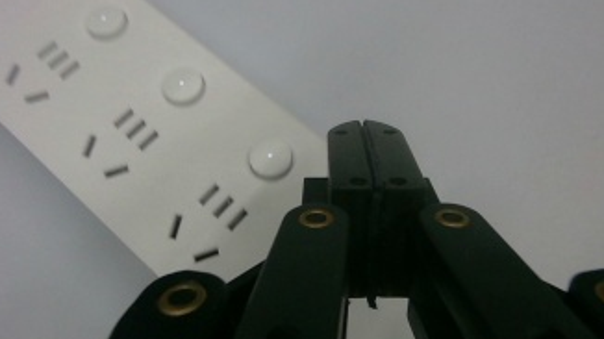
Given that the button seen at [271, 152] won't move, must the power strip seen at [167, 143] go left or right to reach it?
Right.
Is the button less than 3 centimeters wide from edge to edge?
Yes.
